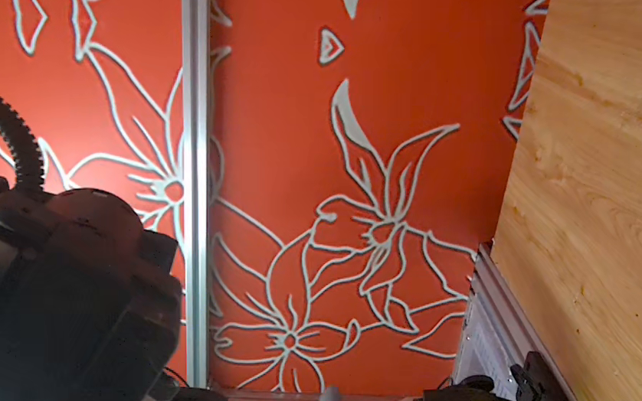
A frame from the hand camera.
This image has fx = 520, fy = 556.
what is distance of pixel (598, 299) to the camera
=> 46.2 cm
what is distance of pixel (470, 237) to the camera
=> 76.9 cm
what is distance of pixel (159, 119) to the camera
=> 70.0 cm
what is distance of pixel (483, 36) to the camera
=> 66.0 cm
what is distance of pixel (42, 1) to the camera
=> 64.2 cm
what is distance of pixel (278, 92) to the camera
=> 68.7 cm
